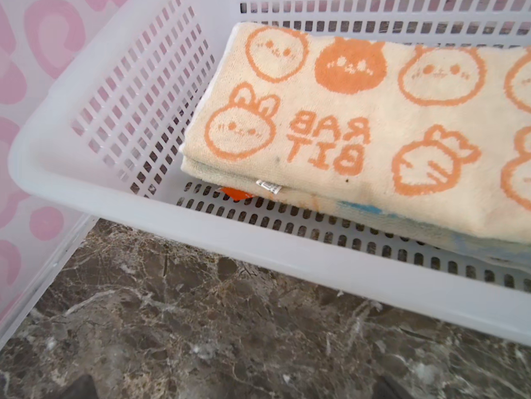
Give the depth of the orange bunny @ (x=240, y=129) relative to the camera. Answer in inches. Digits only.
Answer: 8.0
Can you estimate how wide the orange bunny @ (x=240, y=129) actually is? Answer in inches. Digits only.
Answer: 1.9
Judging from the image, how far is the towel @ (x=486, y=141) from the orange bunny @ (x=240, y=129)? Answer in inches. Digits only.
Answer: 5.8
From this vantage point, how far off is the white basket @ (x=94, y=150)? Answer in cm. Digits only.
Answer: 19.4
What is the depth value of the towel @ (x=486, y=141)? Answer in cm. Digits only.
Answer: 16.5
